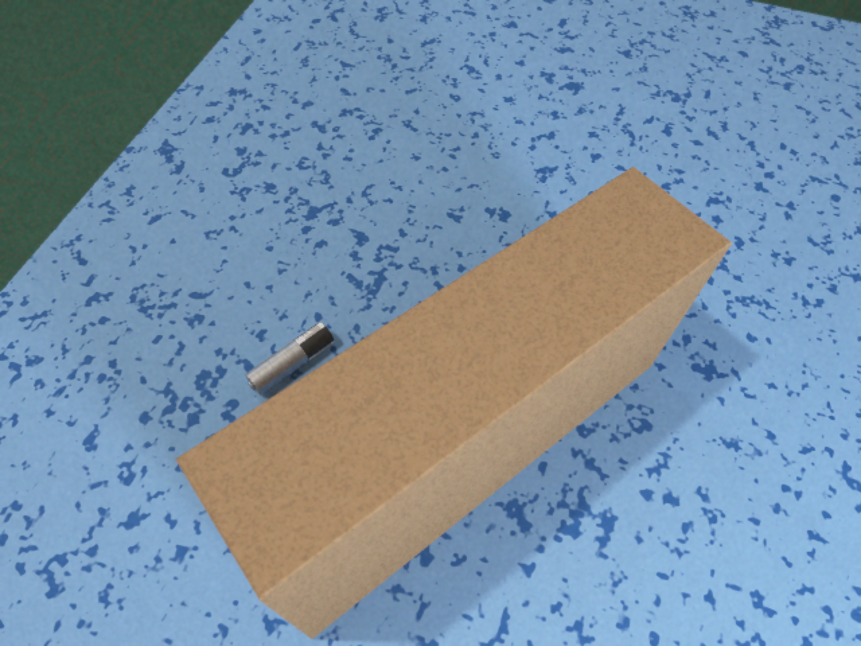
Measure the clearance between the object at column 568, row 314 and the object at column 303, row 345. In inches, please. 2.4 in
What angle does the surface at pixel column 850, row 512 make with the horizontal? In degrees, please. 0 degrees
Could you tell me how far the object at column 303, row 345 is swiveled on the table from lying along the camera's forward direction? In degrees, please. 46 degrees
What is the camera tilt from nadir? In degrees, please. 32 degrees
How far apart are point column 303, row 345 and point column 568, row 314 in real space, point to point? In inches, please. 6.3 in
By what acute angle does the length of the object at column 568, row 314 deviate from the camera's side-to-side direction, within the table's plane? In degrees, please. 38 degrees
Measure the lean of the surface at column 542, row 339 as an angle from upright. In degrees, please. 90 degrees
